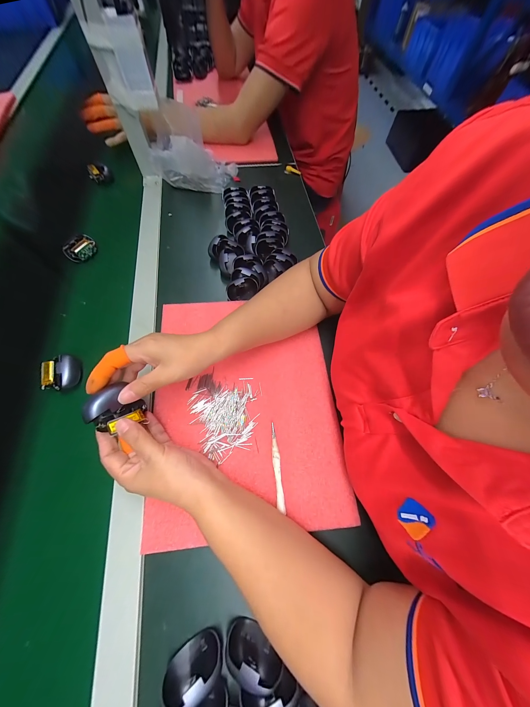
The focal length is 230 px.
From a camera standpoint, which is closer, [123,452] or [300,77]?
[123,452]

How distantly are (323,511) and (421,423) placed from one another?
0.583 feet

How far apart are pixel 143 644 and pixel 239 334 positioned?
0.346 meters

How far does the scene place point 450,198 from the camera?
6.44 inches

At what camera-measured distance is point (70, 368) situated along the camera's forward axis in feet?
1.138

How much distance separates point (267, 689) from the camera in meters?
0.212

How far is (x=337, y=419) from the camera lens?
33.3cm

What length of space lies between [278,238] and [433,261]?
33.8cm

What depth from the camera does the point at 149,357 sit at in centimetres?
25.6

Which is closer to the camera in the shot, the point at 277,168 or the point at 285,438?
the point at 285,438

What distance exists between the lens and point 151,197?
1.733 feet

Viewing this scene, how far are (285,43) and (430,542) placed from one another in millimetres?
872

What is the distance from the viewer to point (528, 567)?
125 millimetres

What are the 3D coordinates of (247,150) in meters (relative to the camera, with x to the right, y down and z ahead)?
(-0.046, -0.531, 0.599)

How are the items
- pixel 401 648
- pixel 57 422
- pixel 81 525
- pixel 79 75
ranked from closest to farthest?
pixel 401 648
pixel 81 525
pixel 57 422
pixel 79 75

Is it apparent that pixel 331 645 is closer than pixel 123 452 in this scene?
Yes

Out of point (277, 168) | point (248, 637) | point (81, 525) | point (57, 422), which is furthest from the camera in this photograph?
point (277, 168)

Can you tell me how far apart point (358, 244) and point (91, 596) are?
0.667 m

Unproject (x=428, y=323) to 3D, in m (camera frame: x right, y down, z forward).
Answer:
(0.131, -0.024, 0.183)

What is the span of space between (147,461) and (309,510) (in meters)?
0.202

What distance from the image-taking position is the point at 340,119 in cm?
68.7

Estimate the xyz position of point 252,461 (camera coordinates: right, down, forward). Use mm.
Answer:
(-17, 144, 307)

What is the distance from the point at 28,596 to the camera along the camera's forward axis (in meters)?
0.347
